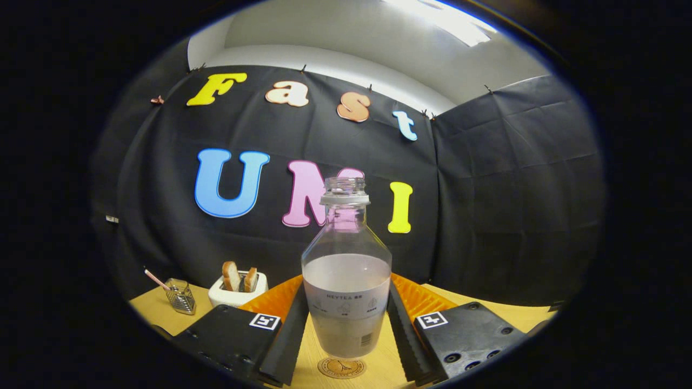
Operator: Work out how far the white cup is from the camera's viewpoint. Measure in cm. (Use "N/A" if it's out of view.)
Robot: N/A
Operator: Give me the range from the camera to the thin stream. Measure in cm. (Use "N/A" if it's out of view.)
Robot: N/A
